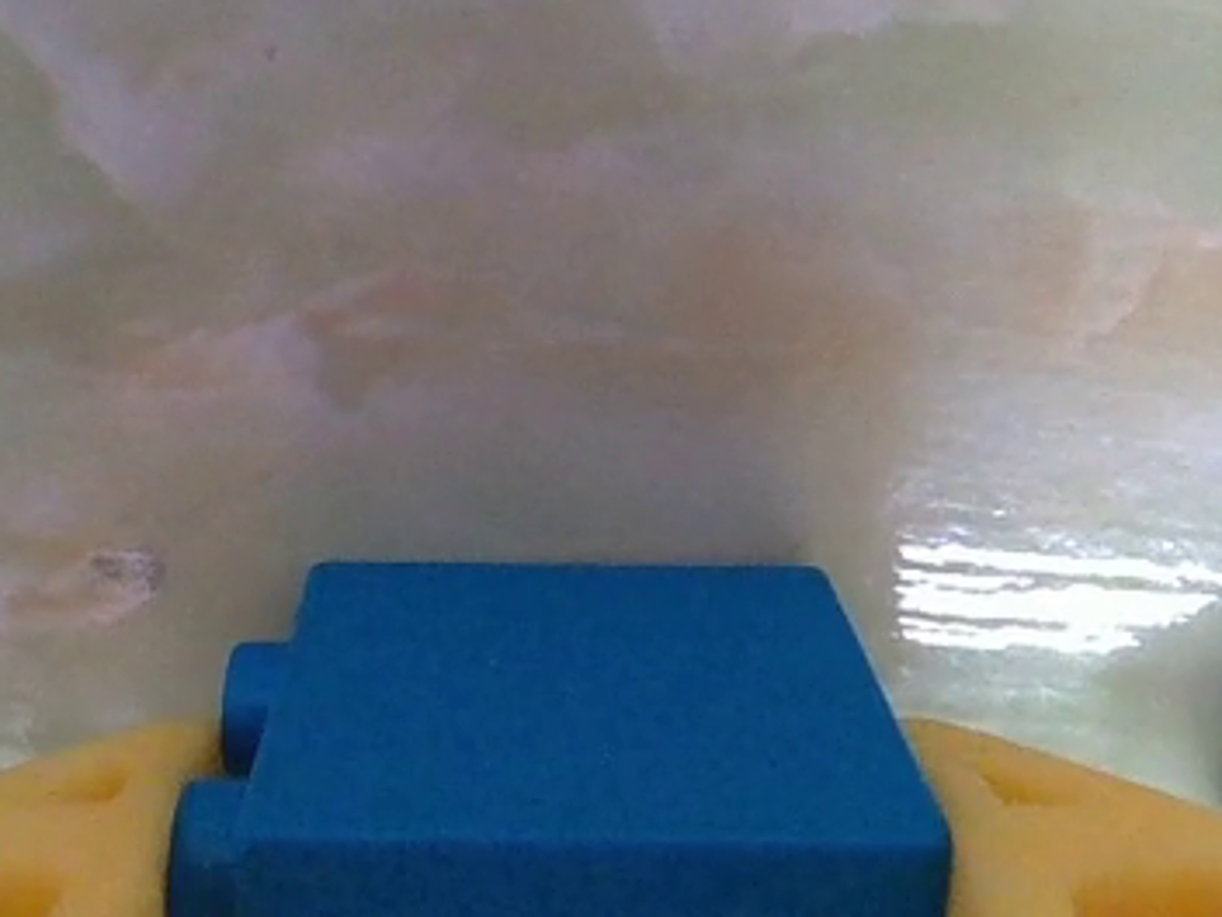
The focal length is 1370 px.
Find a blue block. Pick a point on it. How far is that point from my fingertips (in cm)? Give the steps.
Where the fingertips would meet: pixel (546, 711), depth ≈ 9.5 cm
Blue block: pixel (581, 842), depth ≈ 7.2 cm
Forward = object depth − fingertip depth = 7.2 − 9.5 = -2.3 cm
Right of the fingertips ≈ 0.2 cm
Down from the fingertips ≈ 0.0 cm
Total distance = √(forward² + right² + down²) = √((-2.3)² + 0.2² + 0.0²) = 2.3 cm
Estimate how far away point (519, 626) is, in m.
0.093
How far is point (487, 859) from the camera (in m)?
0.072
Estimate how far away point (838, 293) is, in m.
0.098
